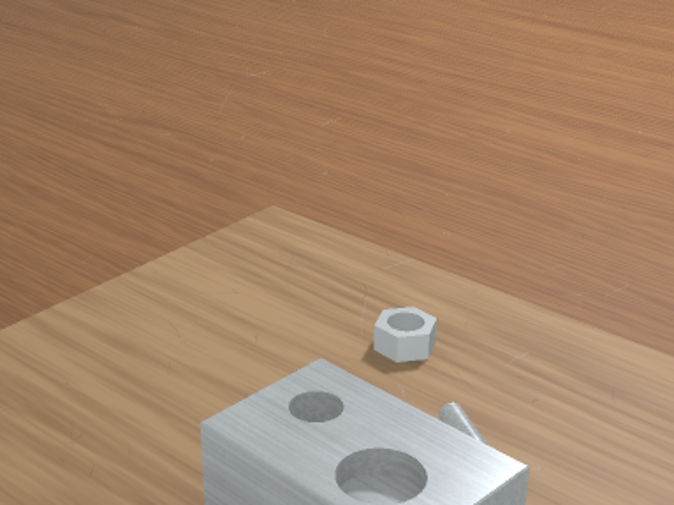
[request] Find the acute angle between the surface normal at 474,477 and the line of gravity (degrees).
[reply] about 0 deg
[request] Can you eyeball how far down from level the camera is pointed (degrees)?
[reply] about 27 deg
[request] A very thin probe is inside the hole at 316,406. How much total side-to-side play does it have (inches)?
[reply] about 0.6 inches
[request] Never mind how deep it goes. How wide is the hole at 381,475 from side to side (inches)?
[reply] about 0.9 inches
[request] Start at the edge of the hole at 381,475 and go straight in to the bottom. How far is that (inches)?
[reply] about 0.3 inches
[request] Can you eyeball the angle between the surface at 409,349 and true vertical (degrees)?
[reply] about 0 deg
